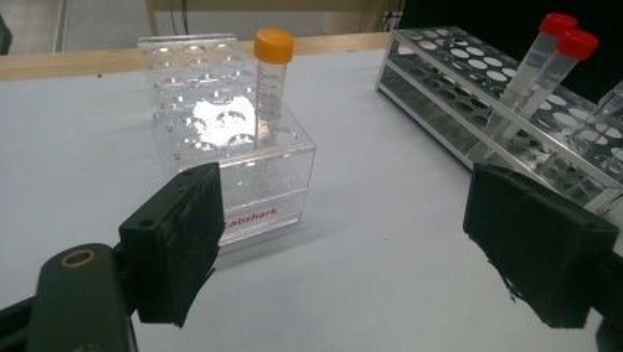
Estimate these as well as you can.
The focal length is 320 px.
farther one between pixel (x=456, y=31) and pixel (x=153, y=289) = pixel (x=456, y=31)
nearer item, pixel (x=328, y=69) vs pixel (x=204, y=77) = pixel (x=204, y=77)
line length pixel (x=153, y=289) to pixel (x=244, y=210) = 13.3 cm
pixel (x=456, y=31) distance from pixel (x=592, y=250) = 37.2 cm
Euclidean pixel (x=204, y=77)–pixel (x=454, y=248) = 22.3 cm
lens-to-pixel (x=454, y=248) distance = 24.0 cm
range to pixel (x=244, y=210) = 19.9 cm
